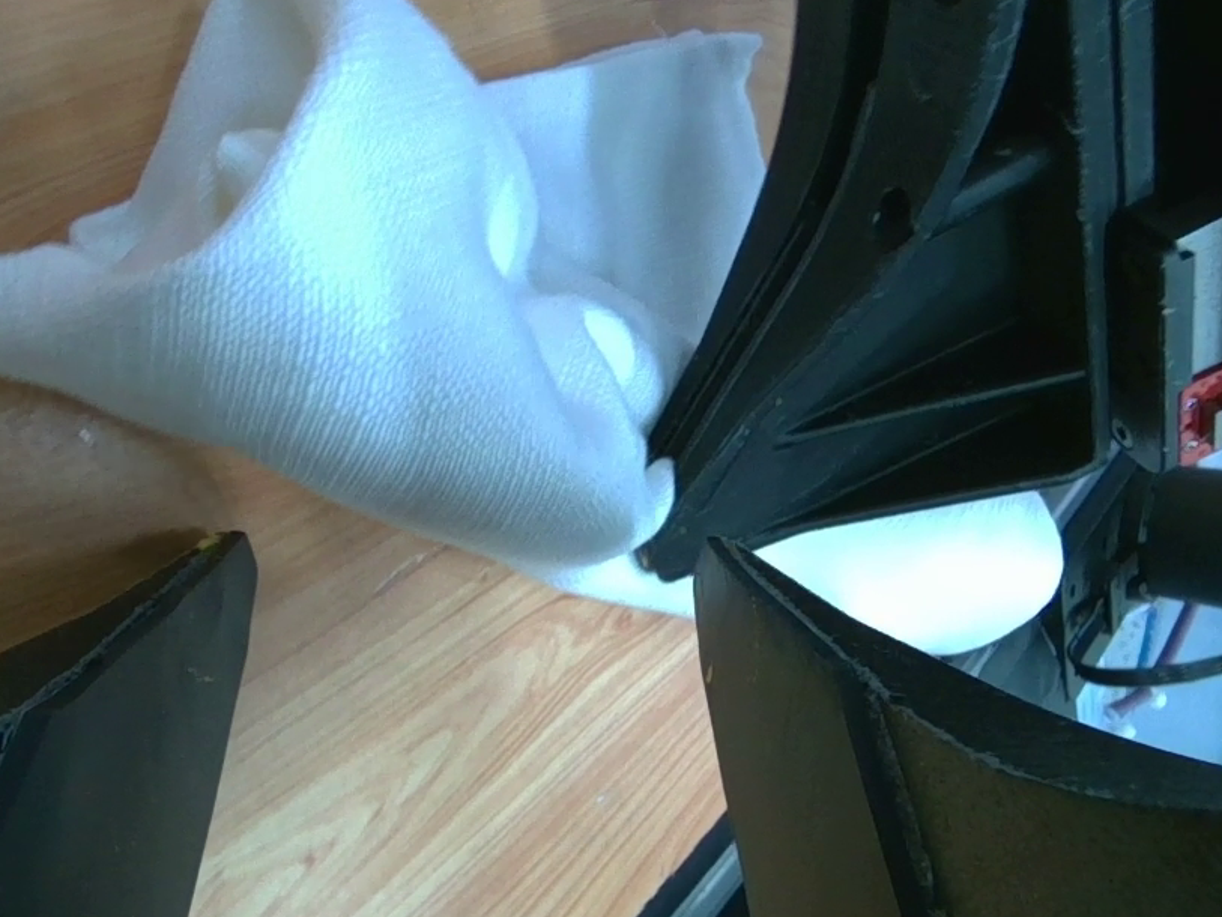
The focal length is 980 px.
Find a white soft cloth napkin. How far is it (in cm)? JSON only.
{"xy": [385, 296], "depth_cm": 12.7}
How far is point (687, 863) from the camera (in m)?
0.25
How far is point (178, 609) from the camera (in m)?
0.11
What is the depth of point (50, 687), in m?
0.09
